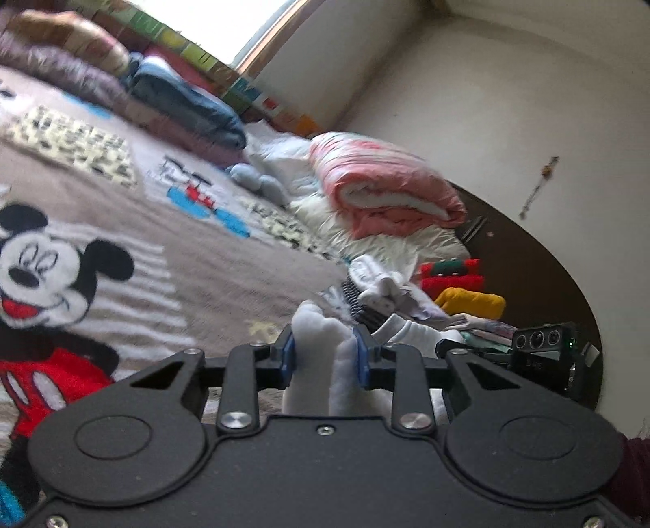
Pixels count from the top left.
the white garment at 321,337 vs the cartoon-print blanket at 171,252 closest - The white garment
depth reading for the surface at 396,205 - 101.0 cm
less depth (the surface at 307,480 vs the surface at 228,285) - The surface at 307,480
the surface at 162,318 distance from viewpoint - 22.2 cm
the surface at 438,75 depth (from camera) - 151.4 cm
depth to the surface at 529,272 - 109.4 cm
